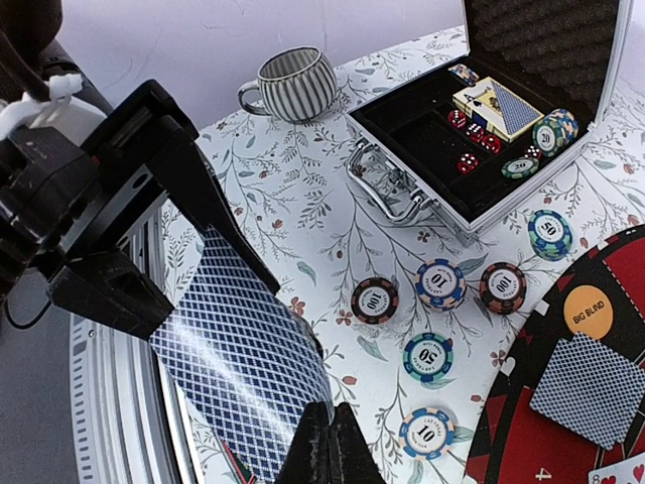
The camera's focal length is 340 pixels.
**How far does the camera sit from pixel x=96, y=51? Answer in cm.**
I'd estimate 39.5 cm.

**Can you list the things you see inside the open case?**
The case holds red dice, a boxed deck of playing cards and some poker chips.

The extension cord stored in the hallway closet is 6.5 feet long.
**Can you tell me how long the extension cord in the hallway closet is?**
6.5 feet

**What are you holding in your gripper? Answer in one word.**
Card

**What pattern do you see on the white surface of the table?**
It has a floral pattern of thin branches, leaves and small reddish flowers.

